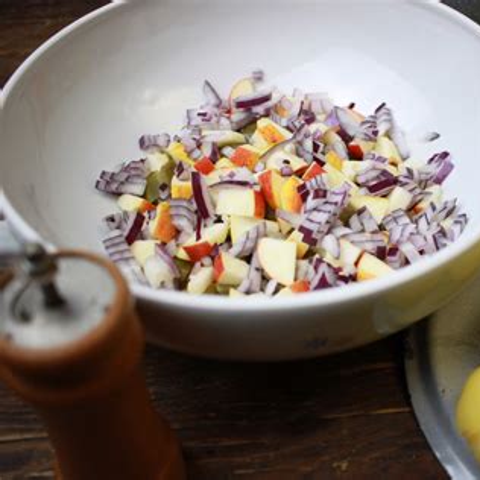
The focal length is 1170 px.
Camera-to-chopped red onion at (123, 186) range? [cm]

54.5 cm

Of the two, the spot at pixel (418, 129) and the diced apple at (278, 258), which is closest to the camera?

The diced apple at (278, 258)

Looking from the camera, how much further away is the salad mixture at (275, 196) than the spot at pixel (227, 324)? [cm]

9.4 cm

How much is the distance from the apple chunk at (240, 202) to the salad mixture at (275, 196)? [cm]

1.6 cm

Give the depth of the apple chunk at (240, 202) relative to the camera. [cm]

51.8 cm

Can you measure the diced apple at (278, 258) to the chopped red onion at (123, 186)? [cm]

9.7 cm

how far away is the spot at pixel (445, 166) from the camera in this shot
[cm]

55.3 cm

